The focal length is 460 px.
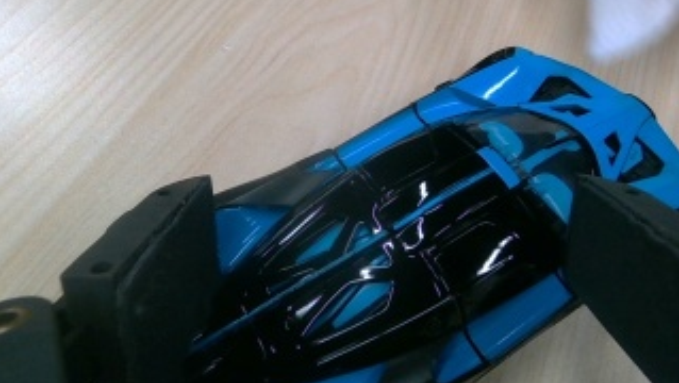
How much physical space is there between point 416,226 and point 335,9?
4.51 inches

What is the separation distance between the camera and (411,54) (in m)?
0.165

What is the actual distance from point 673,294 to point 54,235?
149mm

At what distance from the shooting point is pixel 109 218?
138 mm

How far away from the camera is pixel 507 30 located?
169mm

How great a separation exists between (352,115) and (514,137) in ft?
0.195

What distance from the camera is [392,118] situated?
0.392 ft

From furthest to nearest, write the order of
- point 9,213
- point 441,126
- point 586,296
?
point 9,213 → point 441,126 → point 586,296

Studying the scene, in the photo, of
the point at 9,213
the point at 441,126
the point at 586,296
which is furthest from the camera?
the point at 9,213

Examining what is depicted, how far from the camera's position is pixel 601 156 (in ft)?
0.351

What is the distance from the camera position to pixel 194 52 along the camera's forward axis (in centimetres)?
16.9

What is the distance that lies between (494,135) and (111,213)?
0.111m

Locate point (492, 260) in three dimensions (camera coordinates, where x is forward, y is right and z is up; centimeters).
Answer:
(9.5, 3.1, -1.4)

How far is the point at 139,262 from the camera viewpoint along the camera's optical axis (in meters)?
0.064

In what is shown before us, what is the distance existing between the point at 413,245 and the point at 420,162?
0.020 meters

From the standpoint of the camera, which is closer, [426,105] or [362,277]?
[362,277]

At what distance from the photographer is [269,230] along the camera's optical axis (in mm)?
94

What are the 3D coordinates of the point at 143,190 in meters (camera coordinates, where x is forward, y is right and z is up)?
(0.142, -0.060, 0.000)

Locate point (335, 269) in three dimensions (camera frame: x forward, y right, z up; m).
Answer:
(0.093, -0.001, -0.015)

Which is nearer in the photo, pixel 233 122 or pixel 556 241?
pixel 556 241

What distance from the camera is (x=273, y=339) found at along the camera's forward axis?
0.085 metres

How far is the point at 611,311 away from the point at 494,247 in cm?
2.5

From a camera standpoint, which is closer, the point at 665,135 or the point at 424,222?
the point at 424,222
